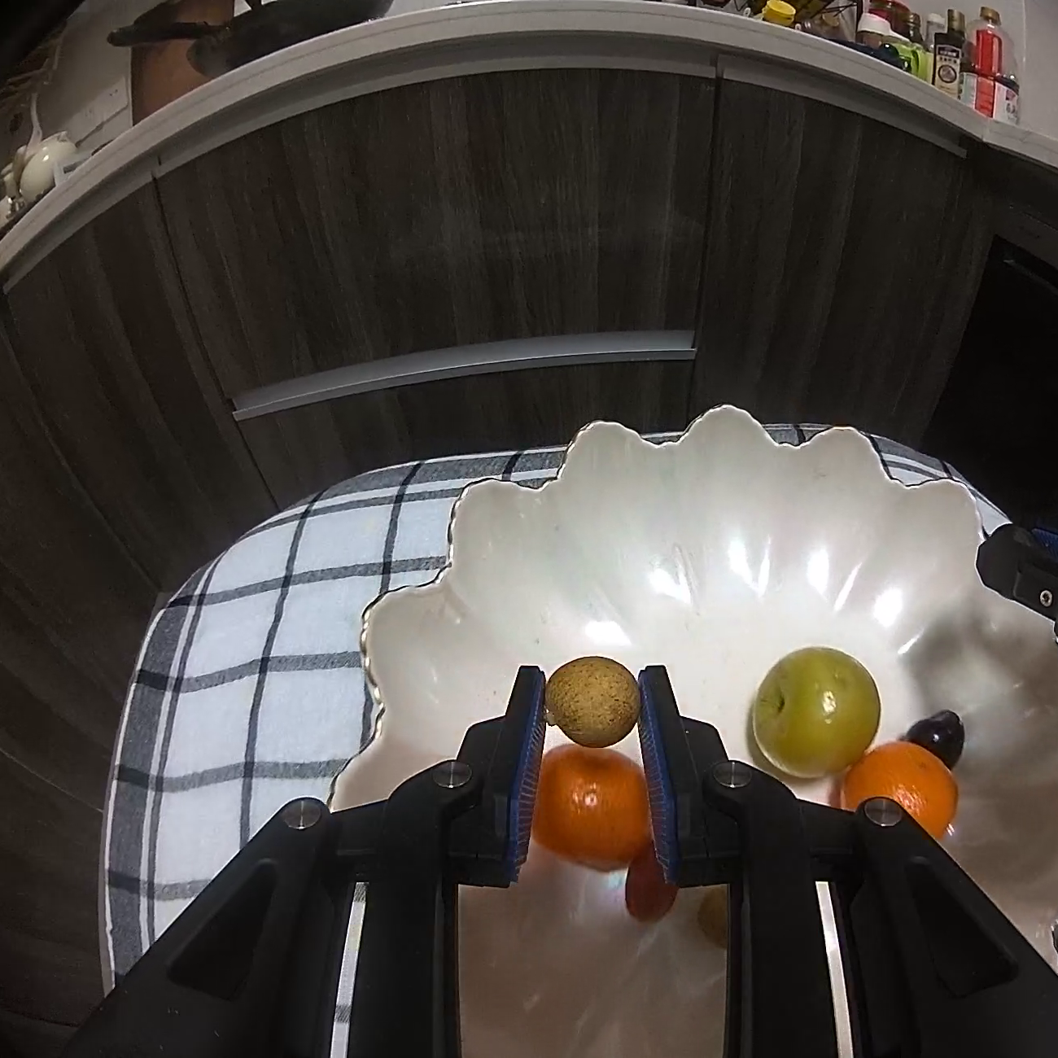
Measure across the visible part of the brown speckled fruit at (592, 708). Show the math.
True size ≈ 2.1 cm
Opposite edges: (592, 657), (592, 746)
Apparent size = 746 - 657 = 89 px
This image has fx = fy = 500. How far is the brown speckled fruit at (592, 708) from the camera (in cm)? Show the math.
Distance = focal length * true size / apparent size = 500 * 2.1 / 89 = 11.8 cm
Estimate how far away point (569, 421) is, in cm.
60.4
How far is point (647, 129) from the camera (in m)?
0.350
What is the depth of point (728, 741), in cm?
18.1
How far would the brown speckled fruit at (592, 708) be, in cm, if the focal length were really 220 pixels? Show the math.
Distance = focal length * true size / apparent size = 220 * 2.1 / 89 = 5.2 cm
